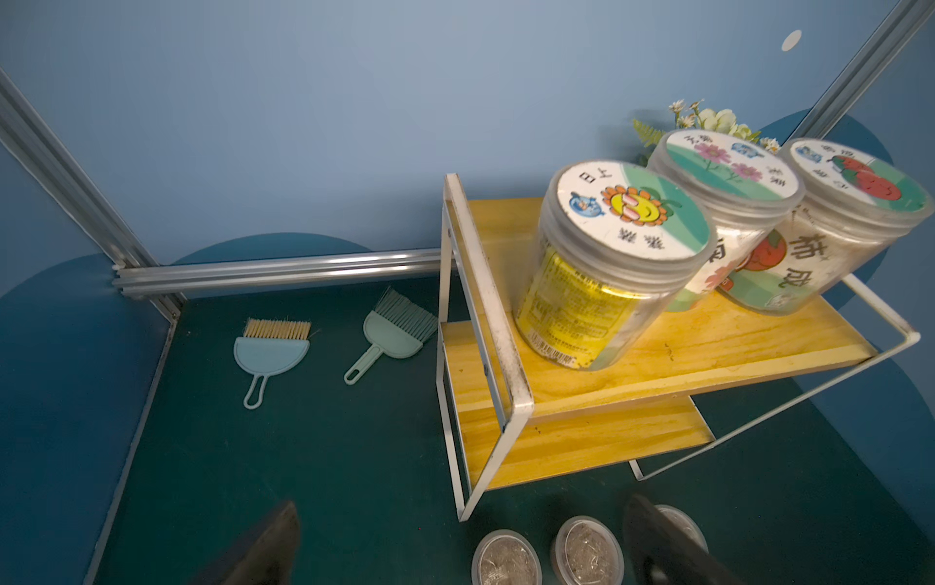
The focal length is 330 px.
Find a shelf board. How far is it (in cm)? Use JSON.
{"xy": [719, 346], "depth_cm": 23.0}
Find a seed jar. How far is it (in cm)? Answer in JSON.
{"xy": [835, 216], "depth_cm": 19.5}
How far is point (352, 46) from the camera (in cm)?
37.8
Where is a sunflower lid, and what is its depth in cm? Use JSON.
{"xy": [618, 202], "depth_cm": 16.0}
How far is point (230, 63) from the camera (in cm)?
36.6
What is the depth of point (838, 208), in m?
0.19
